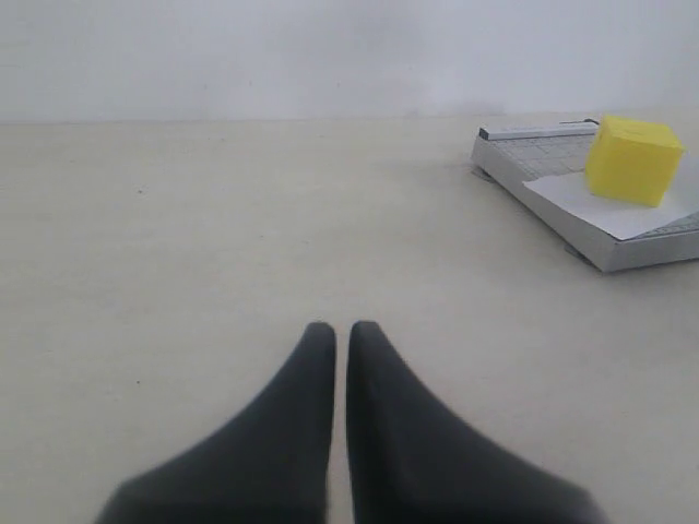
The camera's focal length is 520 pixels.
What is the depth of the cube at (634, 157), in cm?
51.4
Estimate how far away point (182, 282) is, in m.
0.404
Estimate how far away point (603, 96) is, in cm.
82.2
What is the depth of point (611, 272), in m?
0.472
